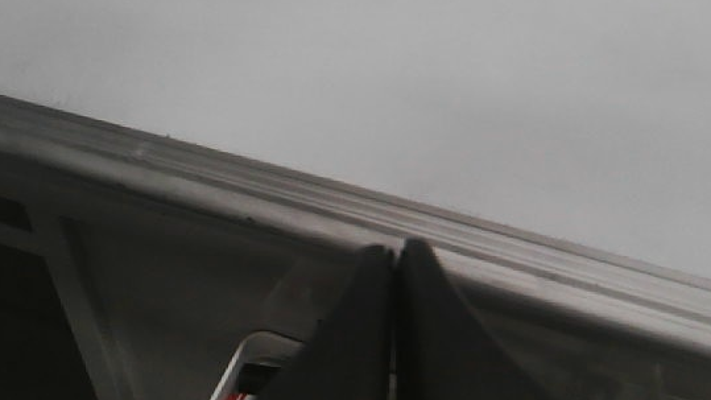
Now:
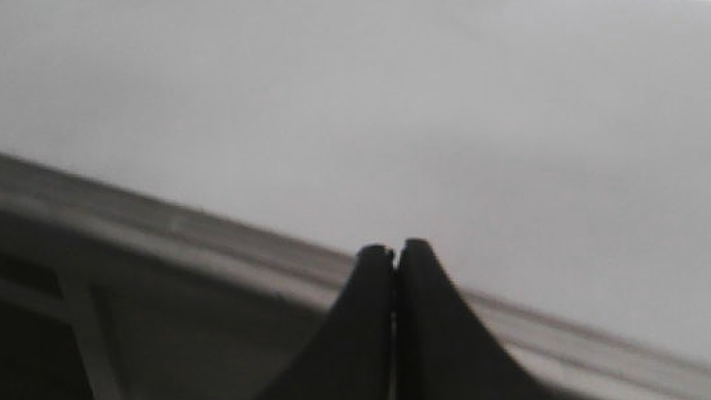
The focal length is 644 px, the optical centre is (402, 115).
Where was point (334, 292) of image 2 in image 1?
[308, 215]
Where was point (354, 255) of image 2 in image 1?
[328, 178]
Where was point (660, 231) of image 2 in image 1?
[637, 146]
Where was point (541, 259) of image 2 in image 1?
[518, 176]
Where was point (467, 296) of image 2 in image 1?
[443, 215]
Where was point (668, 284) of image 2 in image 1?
[644, 198]
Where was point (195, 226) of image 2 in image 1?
[162, 152]
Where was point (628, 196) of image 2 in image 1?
[606, 111]
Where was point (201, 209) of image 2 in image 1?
[167, 134]
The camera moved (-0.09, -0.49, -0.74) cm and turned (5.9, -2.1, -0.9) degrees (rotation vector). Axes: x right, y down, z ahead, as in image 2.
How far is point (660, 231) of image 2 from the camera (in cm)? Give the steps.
In image 1: (637, 146)
Lens distortion: small
Without the rotation = (637, 146) rotated by (-5.9, 2.1, 0.9) degrees = (666, 218)
Disparity in y = 218 - 231 = -13 px
Pixels from centre = 218 - 115 = 103 px
Depth = (focal length × move down - pixels from centre × move ahead) / disparity = (644 × (-0.49) - 103 × (-0.74)) / (-13) = (-315.56 - (-76.22)) / (-13) = -239.34 / (-13) = 18.4 cm
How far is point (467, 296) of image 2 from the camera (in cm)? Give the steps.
In image 1: (443, 215)
Lens distortion: small
Without the rotation = (443, 215) rotated by (-5.9, 2.1, 0.9) degrees = (466, 286)
Disparity in y = 286 - 296 = -10 px
Pixels from centre = 286 - 115 = 171 px
Depth = (focal length × move down - pixels from centre × move ahead) / disparity = (644 × (-0.49) - 171 × (-0.74)) / (-10) = (-315.56 - (-126.54)) / (-10) = -189.02 / (-10) = 18.9 cm
